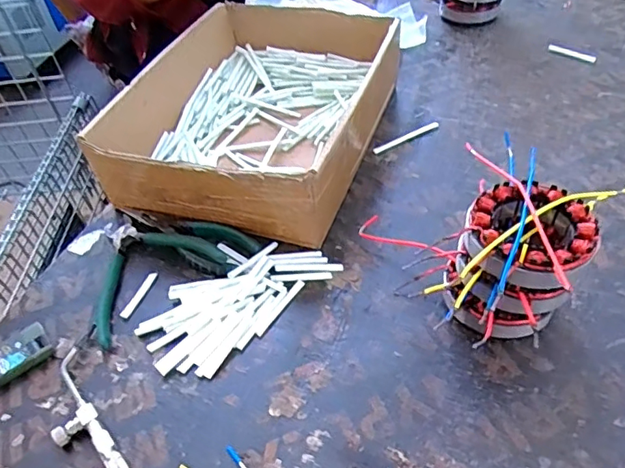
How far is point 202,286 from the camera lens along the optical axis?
18.15 inches

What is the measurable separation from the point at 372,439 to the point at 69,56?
1093 millimetres

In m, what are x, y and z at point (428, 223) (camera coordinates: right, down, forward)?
(0.114, -0.010, 0.513)

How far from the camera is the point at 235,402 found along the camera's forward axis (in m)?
0.393

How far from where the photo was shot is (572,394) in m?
0.372

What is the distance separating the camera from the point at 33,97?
1.184 metres

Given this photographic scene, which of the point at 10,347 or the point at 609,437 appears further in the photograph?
the point at 10,347

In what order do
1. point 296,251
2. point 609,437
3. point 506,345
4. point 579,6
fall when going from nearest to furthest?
1. point 609,437
2. point 506,345
3. point 296,251
4. point 579,6

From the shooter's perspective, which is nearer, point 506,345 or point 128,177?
point 506,345

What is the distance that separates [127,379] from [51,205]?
0.681 m

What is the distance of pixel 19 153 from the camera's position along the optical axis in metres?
1.266

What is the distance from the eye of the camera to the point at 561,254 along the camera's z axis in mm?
340

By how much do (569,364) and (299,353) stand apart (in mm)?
206

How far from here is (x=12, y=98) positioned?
3.782 feet

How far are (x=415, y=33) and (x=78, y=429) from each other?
0.638 metres

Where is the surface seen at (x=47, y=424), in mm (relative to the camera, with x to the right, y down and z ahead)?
(-200, 144, 393)

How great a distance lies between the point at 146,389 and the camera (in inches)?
16.01

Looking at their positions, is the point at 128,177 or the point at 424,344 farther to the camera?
the point at 128,177

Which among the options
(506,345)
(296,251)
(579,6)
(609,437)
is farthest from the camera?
(579,6)

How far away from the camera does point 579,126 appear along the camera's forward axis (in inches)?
23.40

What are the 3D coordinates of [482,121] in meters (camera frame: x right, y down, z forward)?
(0.199, -0.131, 0.615)

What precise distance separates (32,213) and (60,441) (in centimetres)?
64.5

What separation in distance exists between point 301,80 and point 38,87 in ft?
2.479
